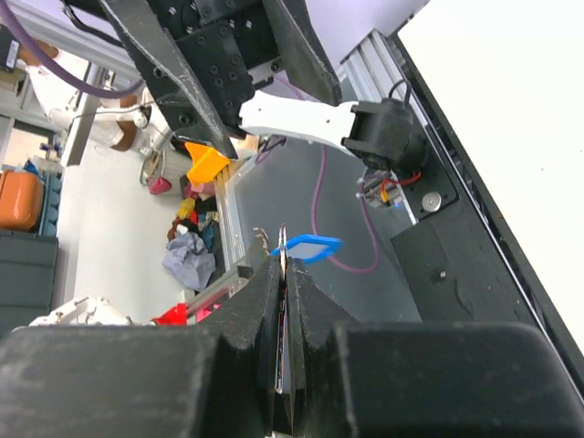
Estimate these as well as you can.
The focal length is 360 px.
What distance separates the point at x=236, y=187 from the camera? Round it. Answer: about 96 centimetres
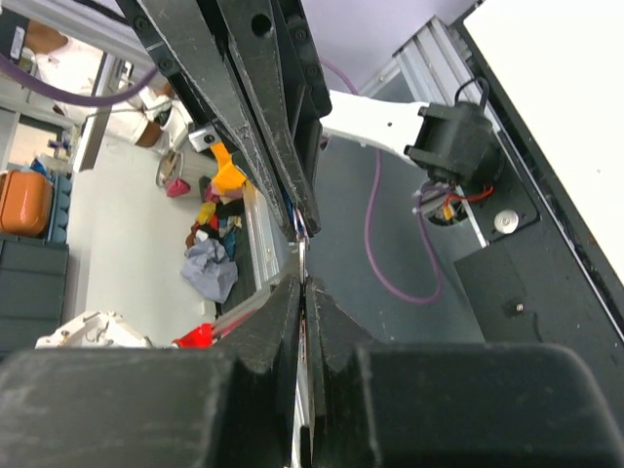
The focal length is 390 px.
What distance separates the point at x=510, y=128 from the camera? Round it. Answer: about 52 centimetres
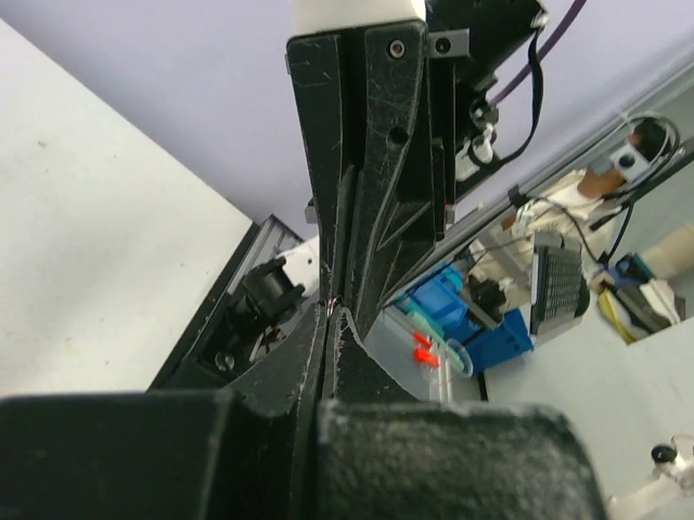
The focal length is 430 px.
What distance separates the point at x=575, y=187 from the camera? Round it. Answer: about 76 centimetres
